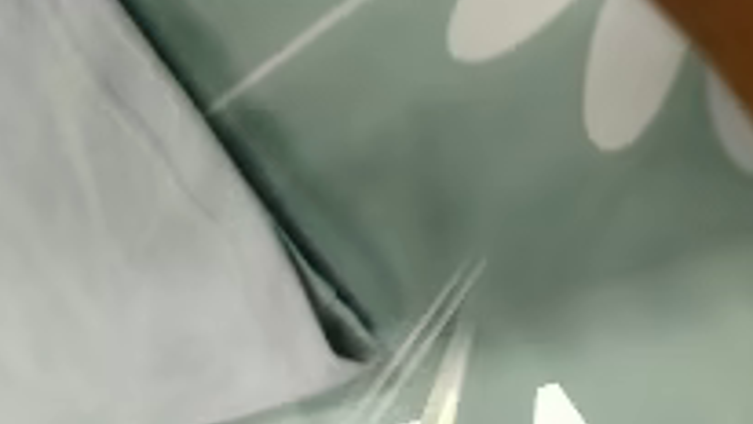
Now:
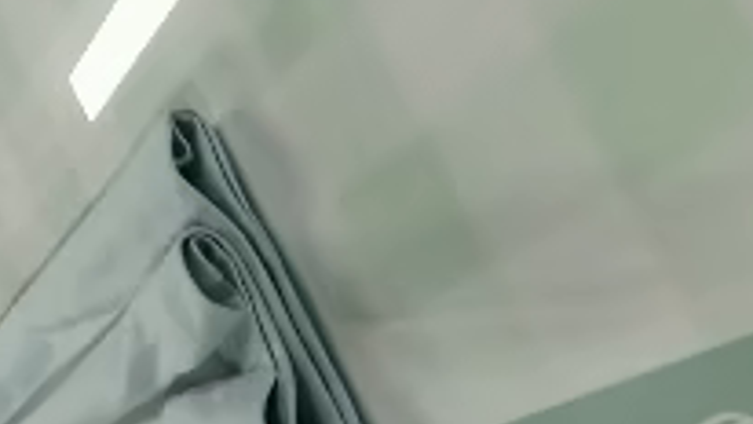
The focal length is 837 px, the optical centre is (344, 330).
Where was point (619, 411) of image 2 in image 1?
out of view
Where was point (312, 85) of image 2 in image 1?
out of view
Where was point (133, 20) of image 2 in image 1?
out of view
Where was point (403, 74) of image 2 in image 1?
out of view
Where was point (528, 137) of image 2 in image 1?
out of view
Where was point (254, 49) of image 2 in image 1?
out of view
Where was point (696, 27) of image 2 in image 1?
out of view
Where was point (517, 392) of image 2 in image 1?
out of view
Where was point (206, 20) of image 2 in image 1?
out of view
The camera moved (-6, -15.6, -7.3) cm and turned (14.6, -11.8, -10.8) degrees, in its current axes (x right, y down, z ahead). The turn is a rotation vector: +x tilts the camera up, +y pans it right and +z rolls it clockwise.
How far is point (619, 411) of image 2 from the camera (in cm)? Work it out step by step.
Same point in image 1: out of view, so can't triangulate
Depth by eye ≈ 21.8 cm
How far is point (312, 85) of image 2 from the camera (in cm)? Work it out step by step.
Same point in image 1: out of view, so can't triangulate
Depth by eye ≈ 25.9 cm
